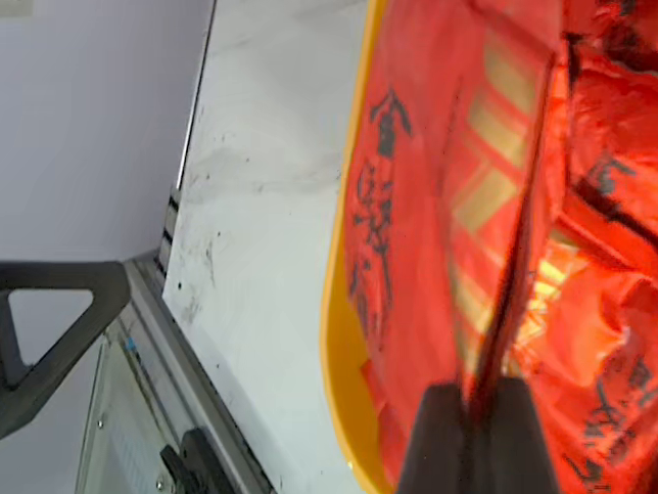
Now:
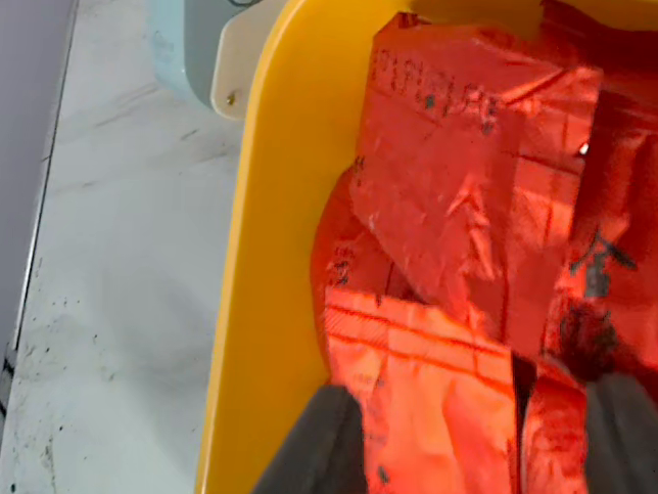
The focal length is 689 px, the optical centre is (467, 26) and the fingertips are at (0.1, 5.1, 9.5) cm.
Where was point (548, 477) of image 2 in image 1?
[585, 130]
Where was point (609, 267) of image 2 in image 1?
out of view
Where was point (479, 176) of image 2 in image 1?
out of view
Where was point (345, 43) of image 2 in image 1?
out of view
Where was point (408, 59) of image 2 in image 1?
out of view
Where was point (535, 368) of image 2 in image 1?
[585, 60]
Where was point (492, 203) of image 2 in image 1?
out of view
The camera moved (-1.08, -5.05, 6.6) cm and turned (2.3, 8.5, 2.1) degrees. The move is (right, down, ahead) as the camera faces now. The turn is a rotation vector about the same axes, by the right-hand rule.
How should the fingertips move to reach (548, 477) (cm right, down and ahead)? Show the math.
Same point in image 1: (585, 130)
Lens distortion: small
Corrected for the turn = (585, 130) rotated by (-2.3, -8.5, -2.1) degrees = (486, 154)
Shift in y = 154 − 477 = -323 px
Pixels from centre = 154 − 26 = 128 px
Depth = (focal length × move down − pixels from centre × move ahead) / shift = (689 × (-5.05) − 128 × 6.6) / (-323) = (-3479.45 − 844.8) / (-323) = -4324.25 / (-323) = 13.4 cm
Right of the camera ≈ 1.6 cm
Down from the camera ≈ 8.2 cm
Offset = (right, down, depth) − fingertips = (1.6, 8.2, 13.4) − (0.1, 5.1, 9.5) = (1.5, 3.1, 3.9) cm
Would the fingertips close on that exact spot? no
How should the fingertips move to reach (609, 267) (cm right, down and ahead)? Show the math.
Same point in image 1: out of view, so can't triangulate
Estimated depth ≈ 14.5 cm
Right of the camera ≈ 3.0 cm
Down from the camera ≈ 4.7 cm
Offset = (right, down, depth) − fingertips = (3.0, 4.7, 14.5) − (0.1, 5.1, 9.5) = (2.9, -0.4, 5.0) cm
Would the fingertips close on that exact spot? no
